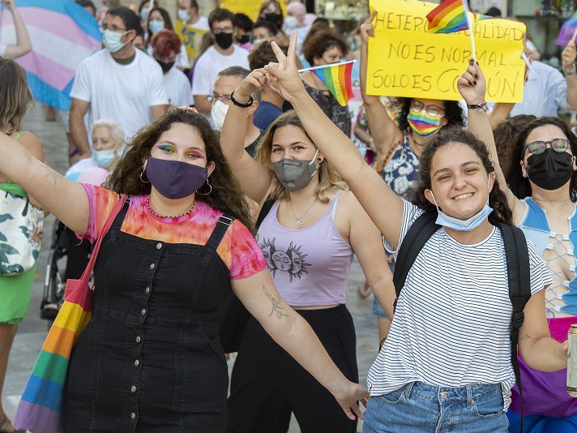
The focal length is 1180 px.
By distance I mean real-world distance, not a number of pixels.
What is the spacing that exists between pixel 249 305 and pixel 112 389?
0.55 metres

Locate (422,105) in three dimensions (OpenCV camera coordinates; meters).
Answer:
(0.76, -0.63, 6.70)

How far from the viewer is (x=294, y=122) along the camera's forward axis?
5153mm

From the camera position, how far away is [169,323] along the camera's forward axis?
395cm

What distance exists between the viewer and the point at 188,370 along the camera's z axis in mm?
3956

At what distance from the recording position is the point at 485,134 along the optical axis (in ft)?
14.3

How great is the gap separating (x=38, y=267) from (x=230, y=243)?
6.23 metres

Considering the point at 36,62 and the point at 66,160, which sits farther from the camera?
the point at 66,160

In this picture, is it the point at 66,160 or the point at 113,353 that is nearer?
the point at 113,353

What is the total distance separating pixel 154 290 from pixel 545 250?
1.62 m

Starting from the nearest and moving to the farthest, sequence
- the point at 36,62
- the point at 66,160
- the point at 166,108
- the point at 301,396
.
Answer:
1. the point at 301,396
2. the point at 166,108
3. the point at 36,62
4. the point at 66,160

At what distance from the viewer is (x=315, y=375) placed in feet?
13.7

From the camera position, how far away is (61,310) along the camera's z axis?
4.07 meters

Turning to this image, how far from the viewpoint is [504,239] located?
157 inches

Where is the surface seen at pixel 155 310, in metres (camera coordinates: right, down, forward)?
(-0.44, 0.31, 3.94)

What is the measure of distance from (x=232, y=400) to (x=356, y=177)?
1.30 metres

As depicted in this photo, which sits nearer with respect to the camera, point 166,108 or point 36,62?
point 166,108

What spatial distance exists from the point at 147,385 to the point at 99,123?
3693 millimetres

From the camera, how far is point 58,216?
3989mm

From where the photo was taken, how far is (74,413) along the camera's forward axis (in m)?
4.02

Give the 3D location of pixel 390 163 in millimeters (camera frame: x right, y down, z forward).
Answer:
(584, -305, 6785)

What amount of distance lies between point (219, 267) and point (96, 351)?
1.63ft

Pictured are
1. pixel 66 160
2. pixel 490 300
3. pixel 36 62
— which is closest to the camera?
pixel 490 300
